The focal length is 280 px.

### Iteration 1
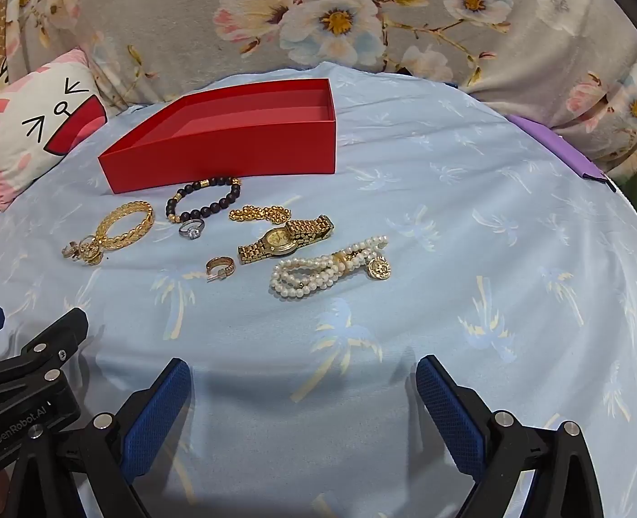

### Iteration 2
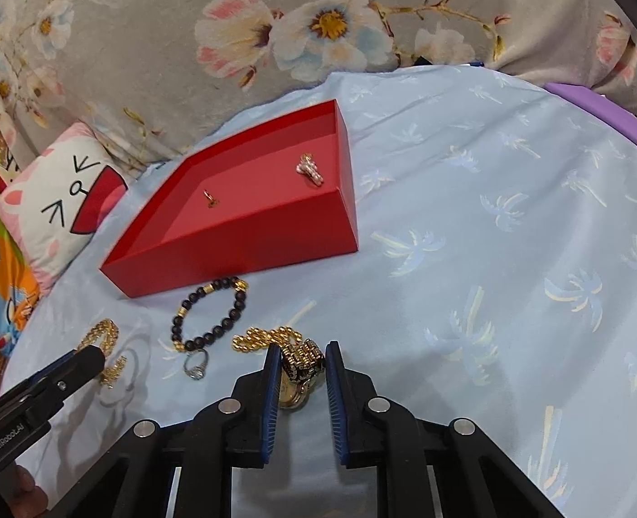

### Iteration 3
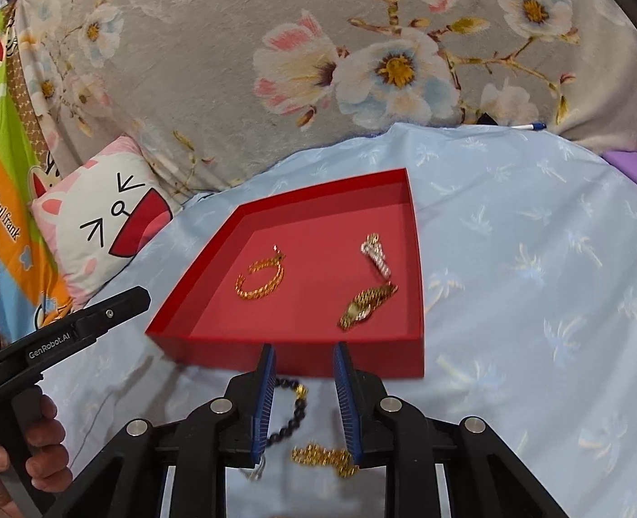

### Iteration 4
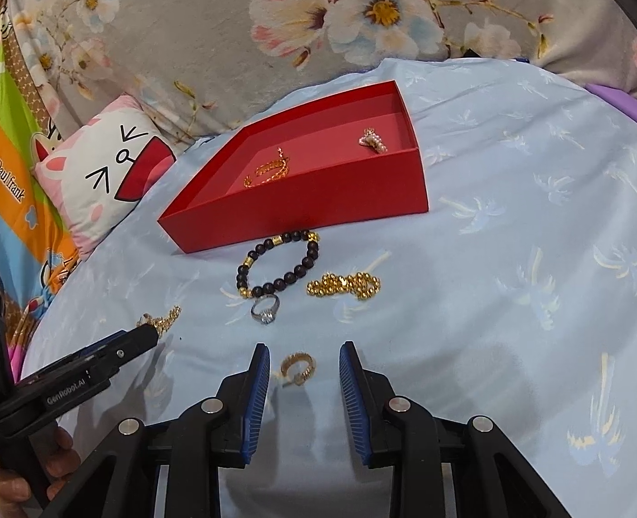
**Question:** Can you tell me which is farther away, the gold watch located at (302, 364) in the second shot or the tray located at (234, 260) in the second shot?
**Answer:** tray

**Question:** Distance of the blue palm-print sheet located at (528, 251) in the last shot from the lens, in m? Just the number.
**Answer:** 0.132

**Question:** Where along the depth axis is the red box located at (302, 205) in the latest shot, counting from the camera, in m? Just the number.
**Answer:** 0.203

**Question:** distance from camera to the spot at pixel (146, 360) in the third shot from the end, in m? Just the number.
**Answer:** 0.177

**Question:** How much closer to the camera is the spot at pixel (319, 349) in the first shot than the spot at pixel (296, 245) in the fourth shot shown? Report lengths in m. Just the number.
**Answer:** 0.089

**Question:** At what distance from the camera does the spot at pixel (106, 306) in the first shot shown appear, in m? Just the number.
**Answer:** 0.141

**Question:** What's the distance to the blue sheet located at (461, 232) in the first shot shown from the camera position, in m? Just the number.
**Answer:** 0.184

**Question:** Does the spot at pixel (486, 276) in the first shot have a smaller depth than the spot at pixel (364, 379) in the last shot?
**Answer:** no

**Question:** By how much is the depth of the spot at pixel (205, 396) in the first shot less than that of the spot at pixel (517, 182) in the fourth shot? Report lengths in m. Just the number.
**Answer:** 0.068

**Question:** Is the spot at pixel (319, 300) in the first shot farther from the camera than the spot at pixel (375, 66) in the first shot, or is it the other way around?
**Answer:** spot at pixel (375, 66) in the first shot

